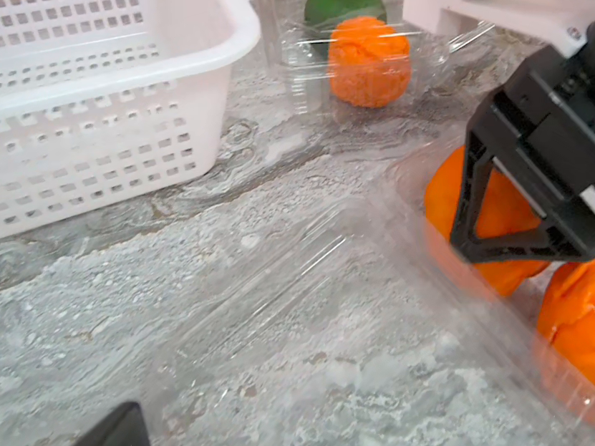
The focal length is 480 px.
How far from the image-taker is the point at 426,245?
0.291 meters

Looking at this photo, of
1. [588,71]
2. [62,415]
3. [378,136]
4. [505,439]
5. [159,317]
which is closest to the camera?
[588,71]

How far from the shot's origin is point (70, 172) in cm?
28.4

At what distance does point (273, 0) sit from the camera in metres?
0.506

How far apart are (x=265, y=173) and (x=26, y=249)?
141 millimetres

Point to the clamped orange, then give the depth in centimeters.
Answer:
(500, 210), 20.5 centimeters

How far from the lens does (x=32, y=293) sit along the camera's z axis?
0.978 ft

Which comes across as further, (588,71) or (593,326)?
(593,326)

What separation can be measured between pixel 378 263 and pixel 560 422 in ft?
0.390

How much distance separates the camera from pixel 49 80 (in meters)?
0.415

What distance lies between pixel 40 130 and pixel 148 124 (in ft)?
0.156

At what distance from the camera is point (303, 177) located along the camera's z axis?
0.336 meters

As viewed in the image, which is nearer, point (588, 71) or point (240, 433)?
point (588, 71)

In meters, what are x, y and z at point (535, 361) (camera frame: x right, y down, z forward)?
(0.123, 0.066, 0.242)

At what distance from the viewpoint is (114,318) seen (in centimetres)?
28.2

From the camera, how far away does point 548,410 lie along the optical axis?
22.7 centimetres

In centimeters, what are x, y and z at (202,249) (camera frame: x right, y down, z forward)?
(-5.2, 1.2, 30.6)

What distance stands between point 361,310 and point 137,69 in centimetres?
16.0
